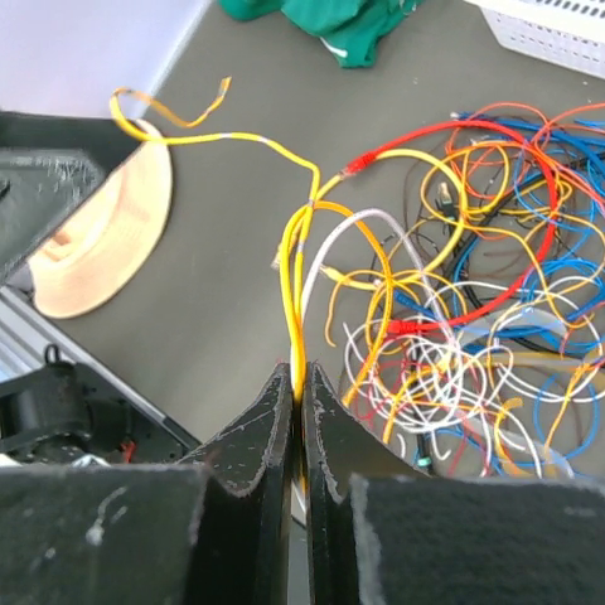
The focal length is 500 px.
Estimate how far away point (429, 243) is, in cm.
49.3
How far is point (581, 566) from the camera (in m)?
0.03
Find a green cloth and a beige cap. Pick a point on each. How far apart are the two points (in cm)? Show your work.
Green cloth: at (351, 25), depth ~ 54.6 cm
Beige cap: at (98, 251), depth ~ 60.4 cm
Offset in the image plane ~ 39.1 cm
Depth offset = 60.4 - 54.6 = 5.8 cm
Straight-line distance = sqrt(offset in the image plane**2 + depth offset**2) = sqrt(39.1**2 + 5.8**2) = 39.5 cm
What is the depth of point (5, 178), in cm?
17.9
